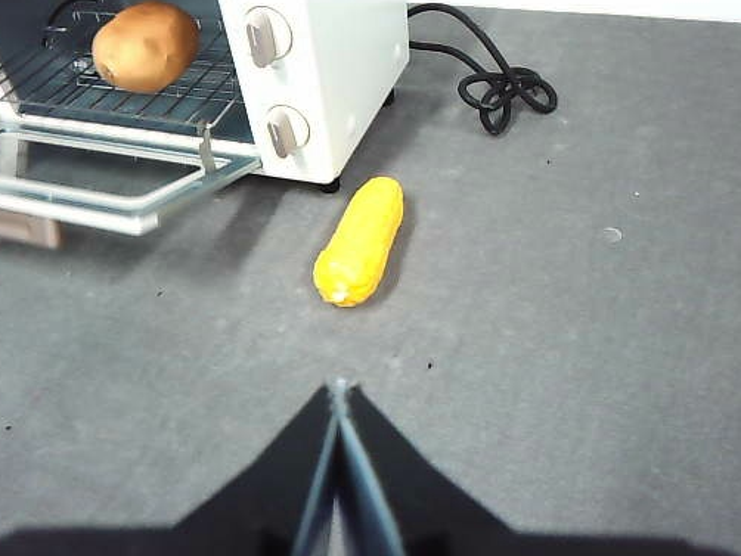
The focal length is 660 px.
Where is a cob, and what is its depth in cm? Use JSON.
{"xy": [360, 242], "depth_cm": 46.5}
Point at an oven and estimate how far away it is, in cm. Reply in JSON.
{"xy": [318, 9], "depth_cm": 45.0}
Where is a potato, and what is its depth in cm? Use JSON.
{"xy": [145, 46], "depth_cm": 50.0}
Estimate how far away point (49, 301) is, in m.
0.512
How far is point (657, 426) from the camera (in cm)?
37.9
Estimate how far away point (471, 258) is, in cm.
49.1
